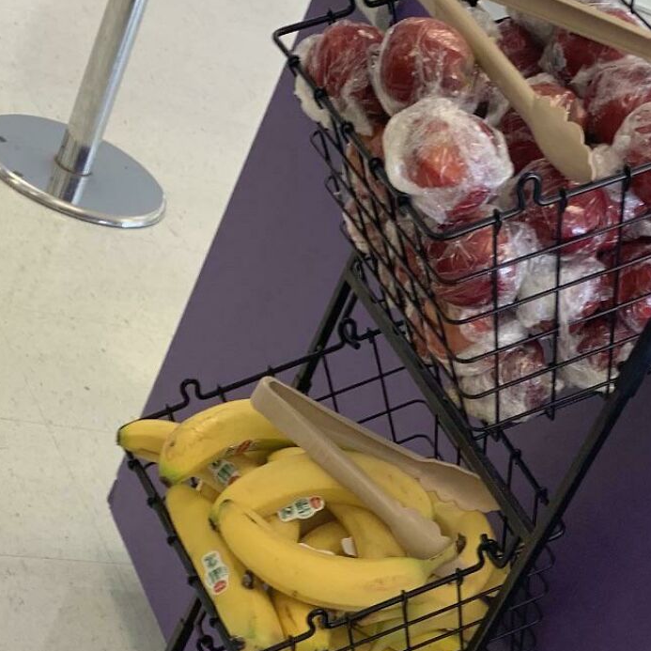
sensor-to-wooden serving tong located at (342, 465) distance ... 1.86 metres
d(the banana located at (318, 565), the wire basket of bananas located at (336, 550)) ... 0.12 metres
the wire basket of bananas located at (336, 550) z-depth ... 1.99 metres
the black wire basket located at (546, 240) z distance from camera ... 1.61 metres
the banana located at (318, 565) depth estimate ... 1.88 metres
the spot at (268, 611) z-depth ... 1.92 metres
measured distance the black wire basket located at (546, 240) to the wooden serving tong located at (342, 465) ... 0.33 metres
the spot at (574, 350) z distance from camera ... 1.67 metres
